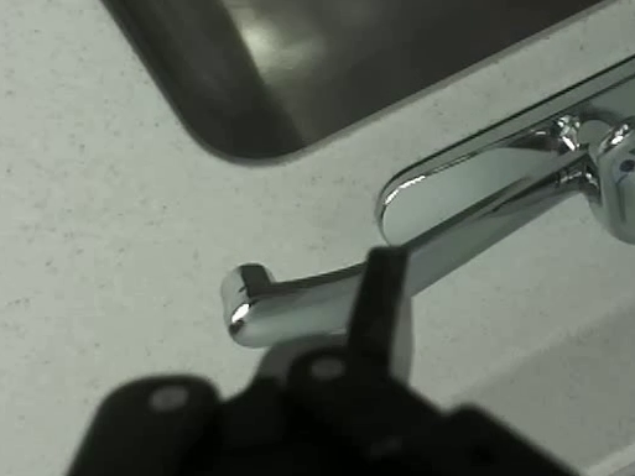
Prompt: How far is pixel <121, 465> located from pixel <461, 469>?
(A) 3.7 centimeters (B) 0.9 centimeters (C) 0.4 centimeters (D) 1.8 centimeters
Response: (A)

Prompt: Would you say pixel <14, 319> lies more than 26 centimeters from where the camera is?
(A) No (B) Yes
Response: (B)

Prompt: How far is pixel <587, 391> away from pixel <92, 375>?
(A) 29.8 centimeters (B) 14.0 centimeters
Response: (A)

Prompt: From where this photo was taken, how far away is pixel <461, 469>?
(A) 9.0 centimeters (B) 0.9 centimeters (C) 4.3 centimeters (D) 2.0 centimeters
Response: (A)

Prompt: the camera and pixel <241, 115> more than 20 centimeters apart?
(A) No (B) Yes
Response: (B)

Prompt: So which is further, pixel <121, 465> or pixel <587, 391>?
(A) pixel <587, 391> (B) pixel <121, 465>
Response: (A)

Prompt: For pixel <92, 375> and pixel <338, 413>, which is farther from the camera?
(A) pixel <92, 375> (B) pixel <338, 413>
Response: (A)

